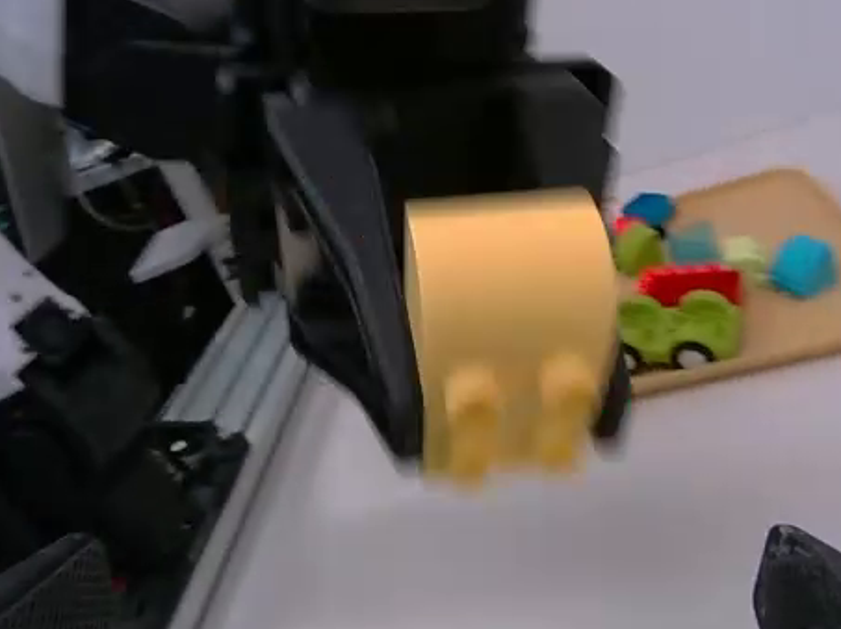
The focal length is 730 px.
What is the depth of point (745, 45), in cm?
72.2
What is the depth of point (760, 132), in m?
0.766
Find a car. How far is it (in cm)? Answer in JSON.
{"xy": [693, 333], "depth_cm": 48.5}
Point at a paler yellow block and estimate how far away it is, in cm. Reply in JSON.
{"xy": [511, 277], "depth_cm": 11.5}
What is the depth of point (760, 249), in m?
0.581
